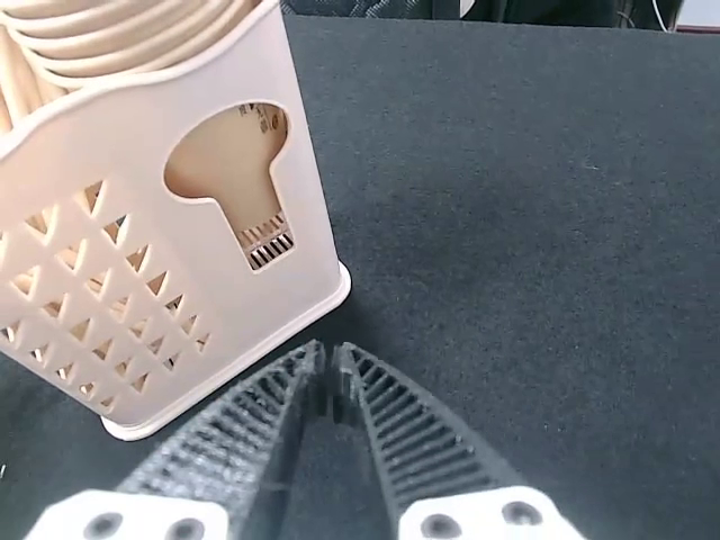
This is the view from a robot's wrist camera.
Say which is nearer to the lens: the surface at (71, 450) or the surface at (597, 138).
The surface at (71, 450).
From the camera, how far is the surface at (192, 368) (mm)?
230 mm.
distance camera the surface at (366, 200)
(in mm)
297 mm.
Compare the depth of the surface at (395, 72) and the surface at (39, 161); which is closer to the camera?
The surface at (39, 161).
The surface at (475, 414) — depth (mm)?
216 mm.
